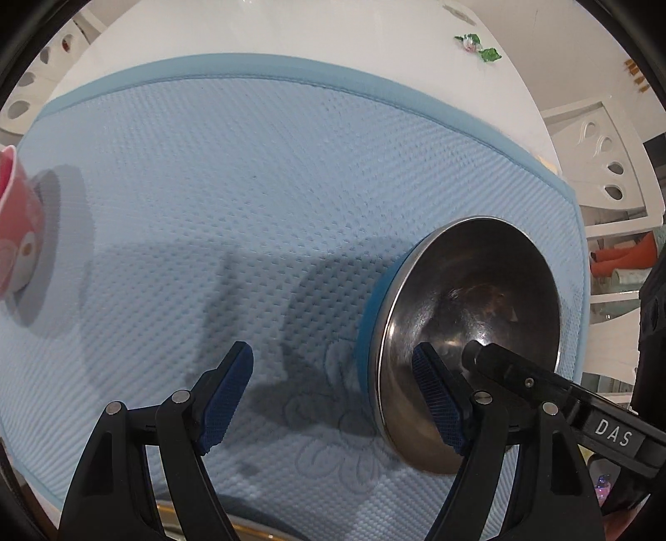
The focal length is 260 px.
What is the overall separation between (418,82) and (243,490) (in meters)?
0.343

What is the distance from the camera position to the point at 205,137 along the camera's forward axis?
0.129 m

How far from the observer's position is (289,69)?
146mm

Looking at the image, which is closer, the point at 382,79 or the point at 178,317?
the point at 178,317

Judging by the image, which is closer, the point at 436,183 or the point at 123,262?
the point at 123,262

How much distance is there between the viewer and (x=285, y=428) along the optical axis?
0.121m

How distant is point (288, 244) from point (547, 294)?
157 mm

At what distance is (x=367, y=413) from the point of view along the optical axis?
0.130m

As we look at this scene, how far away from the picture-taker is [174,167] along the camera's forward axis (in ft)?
0.406

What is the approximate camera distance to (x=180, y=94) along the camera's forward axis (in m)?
0.128

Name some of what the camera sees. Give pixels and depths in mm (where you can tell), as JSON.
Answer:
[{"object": "pink bowl", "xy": [16, 224]}, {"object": "pale blue textured mat", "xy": [249, 199], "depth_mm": 131}]

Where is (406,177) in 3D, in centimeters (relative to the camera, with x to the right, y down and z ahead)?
(4.8, -6.5, 15.1)

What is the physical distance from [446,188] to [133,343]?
0.726 ft

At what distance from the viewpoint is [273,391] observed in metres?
0.123

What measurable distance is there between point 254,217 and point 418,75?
0.680 feet

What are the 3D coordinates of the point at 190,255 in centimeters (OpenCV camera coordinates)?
(-7.5, -1.2, 12.2)

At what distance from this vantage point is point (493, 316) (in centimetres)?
13.5
